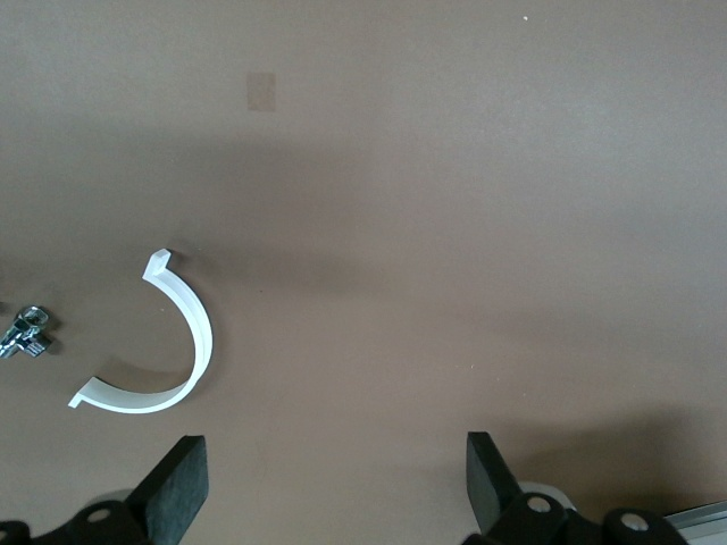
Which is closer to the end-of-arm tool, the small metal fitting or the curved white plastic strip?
the curved white plastic strip
